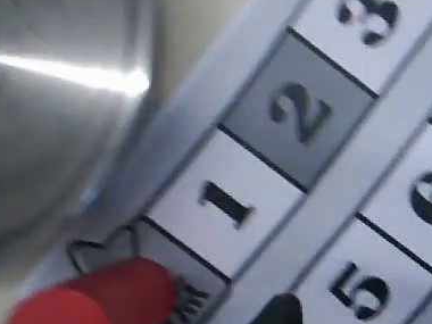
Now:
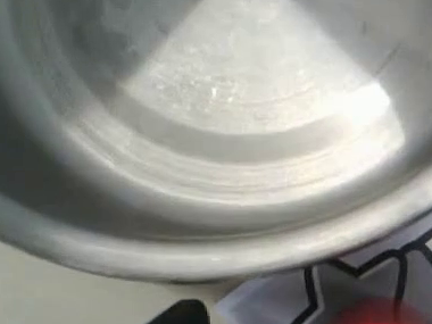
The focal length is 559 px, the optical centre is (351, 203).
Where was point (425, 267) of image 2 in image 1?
[149, 230]
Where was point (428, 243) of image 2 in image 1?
[147, 214]
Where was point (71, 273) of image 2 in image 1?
out of view
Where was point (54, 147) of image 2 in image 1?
out of view
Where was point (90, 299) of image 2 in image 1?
out of view
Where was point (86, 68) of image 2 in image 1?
out of view
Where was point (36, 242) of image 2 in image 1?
out of view
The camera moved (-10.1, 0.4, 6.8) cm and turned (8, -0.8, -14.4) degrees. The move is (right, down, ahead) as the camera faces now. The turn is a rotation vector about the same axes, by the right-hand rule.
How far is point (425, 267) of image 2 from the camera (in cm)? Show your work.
In image 1: (149, 230)
Lens distortion: small
Corrected for the turn = (149, 230) rotated by (-8, 0.8, 14.4) degrees = (146, 257)
Disparity in x = 146 - 425 = -279 px
Pixels from centre = 146 - 351 = -205 px
Depth = (focal length · move right - pixels from centre · move ahead) / disparity = (559 · (-10.1) - (-205) · 6.8) / (-279) = (-5645.9 - (-1394)) / (-279) = -4251.9 / (-279) = 15.2 cm
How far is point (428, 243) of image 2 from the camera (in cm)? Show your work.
In image 1: (147, 214)
Lens distortion: small
Corrected for the turn = (147, 214) rotated by (-8, 0.8, 14.4) degrees = (148, 241)
Disparity in x = 148 - 428 = -280 px
Pixels from centre = 148 - 351 = -203 px
Depth = (focal length · move right - pixels from centre · move ahead) / disparity = (559 · (-10.1) - (-203) · 6.8) / (-280) = (-5645.9 - (-1380.4)) / (-280) = -4265.5 / (-280) = 15.2 cm
